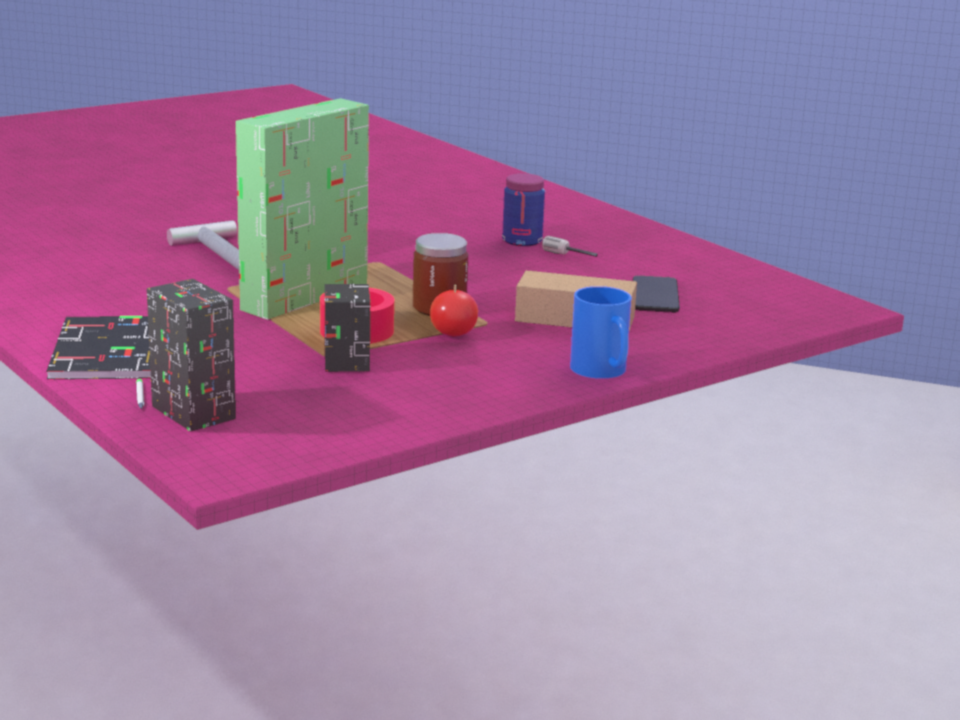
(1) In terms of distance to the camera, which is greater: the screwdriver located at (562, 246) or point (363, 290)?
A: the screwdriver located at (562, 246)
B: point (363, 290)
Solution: A: the screwdriver located at (562, 246)
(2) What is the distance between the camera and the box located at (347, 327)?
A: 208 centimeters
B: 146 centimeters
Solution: A: 208 centimeters
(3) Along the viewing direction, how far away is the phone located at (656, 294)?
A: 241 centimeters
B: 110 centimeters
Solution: A: 241 centimeters
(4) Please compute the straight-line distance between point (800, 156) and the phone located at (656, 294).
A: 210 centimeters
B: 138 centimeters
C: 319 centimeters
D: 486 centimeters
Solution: A: 210 centimeters
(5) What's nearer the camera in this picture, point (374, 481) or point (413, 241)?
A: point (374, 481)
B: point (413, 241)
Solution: B: point (413, 241)
